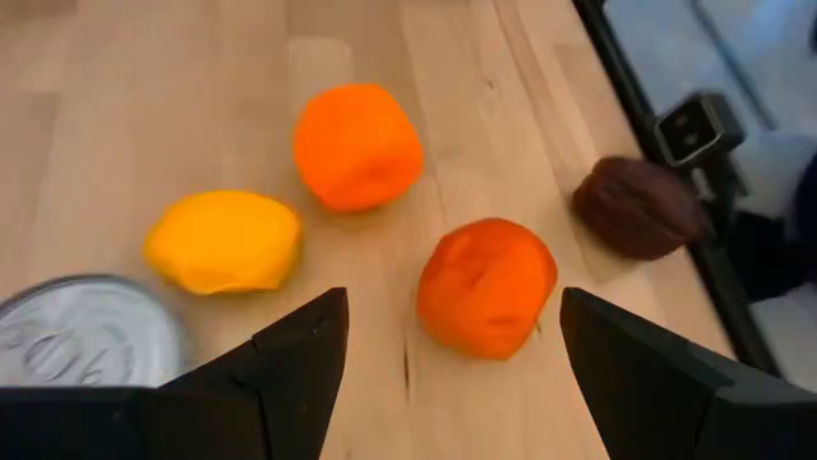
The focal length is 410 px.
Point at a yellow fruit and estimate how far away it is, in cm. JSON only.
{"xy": [222, 238], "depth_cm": 20.3}
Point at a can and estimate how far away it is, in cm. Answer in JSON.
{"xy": [89, 330], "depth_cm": 18.1}
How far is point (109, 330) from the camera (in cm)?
18.3
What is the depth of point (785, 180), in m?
0.39
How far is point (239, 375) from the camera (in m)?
0.06
